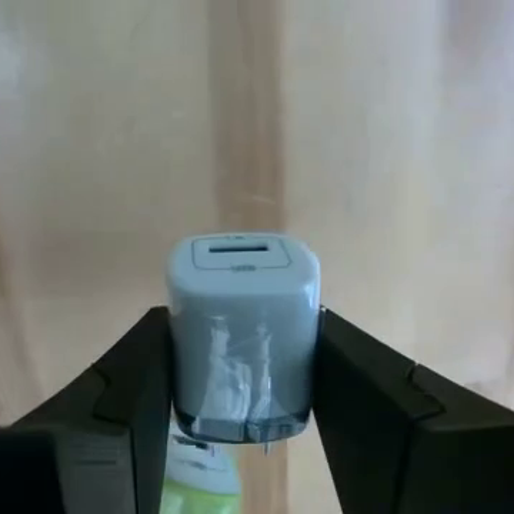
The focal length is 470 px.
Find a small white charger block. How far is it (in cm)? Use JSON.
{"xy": [243, 276], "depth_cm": 8.6}
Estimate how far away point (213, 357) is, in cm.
8.6
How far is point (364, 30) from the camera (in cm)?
11.8
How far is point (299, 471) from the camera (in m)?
0.161
